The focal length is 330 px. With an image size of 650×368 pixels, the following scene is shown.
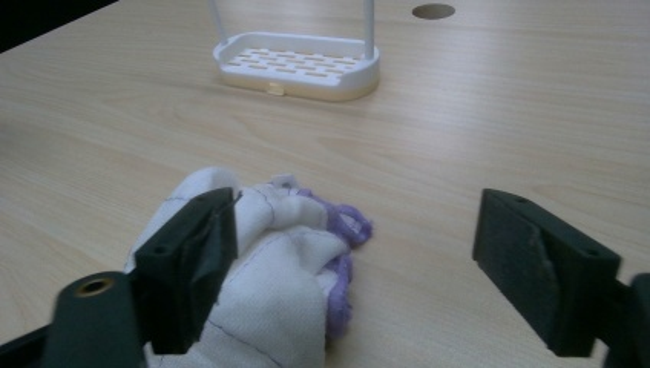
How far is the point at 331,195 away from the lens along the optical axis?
213 millimetres

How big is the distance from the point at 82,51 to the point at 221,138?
1.058 ft

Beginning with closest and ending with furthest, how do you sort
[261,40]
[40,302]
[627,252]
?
[627,252]
[40,302]
[261,40]

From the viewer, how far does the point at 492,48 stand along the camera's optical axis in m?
0.319

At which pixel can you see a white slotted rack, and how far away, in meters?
(298, 68), 0.312 meters

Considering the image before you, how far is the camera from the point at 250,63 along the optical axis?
0.329 metres

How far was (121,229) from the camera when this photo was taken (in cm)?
21.5

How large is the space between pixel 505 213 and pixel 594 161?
17.7 centimetres

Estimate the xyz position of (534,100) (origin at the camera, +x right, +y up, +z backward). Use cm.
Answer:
(16.2, 6.4, -25.5)

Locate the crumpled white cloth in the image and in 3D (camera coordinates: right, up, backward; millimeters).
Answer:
(261, 282), at (-21, -33, -112)

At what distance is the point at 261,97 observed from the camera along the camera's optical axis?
0.306 m

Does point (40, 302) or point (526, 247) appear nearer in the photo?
point (526, 247)

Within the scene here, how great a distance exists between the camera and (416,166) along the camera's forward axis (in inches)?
8.75

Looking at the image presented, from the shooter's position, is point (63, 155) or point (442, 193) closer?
point (442, 193)

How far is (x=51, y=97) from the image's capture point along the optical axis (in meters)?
0.355

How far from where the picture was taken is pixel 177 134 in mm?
281

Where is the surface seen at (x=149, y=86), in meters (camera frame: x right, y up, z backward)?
(-0.183, 0.102, -0.346)

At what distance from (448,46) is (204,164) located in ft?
0.853

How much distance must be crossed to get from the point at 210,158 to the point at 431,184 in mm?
161
